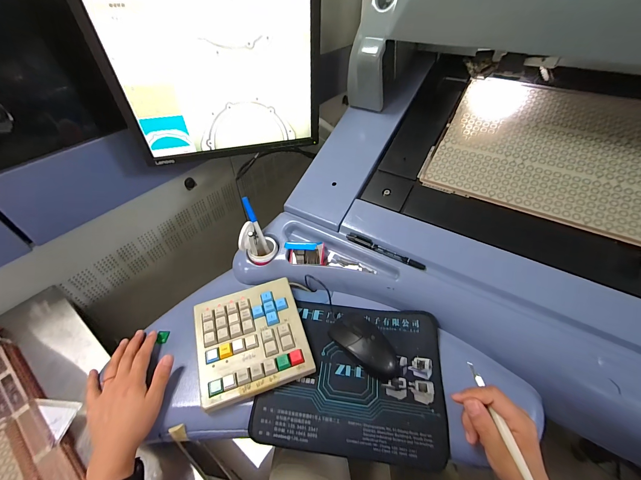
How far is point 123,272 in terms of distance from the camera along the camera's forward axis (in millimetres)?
798

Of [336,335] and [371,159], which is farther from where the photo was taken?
[371,159]

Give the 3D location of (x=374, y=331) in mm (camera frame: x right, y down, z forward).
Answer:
(79, 136, 411)

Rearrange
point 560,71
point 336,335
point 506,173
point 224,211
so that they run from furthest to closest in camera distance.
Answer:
point 224,211 → point 560,71 → point 506,173 → point 336,335

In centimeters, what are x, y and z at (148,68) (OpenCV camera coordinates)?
(-29.2, -29.1, 47.2)

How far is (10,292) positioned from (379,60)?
901mm

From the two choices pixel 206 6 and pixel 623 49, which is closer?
pixel 206 6

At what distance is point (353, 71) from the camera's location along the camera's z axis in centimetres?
54.0

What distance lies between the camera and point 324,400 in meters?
0.377

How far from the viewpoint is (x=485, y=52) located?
48.6 cm

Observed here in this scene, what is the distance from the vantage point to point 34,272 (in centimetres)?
61.1

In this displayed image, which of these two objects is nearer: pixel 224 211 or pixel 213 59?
pixel 213 59

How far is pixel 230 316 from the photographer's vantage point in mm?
434

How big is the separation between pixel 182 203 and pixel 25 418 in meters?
0.570

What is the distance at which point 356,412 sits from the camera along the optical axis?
0.367 m

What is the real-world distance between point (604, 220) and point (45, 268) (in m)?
1.061

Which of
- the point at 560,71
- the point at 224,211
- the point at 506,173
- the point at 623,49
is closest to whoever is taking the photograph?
the point at 506,173

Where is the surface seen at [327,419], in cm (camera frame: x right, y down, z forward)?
(1.0, 23.5, 36.5)

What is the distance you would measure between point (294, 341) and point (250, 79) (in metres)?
0.477

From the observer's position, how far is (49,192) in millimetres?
545

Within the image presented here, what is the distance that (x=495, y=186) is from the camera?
46.8 centimetres

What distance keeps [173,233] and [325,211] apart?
584mm

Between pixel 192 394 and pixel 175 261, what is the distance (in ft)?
2.038
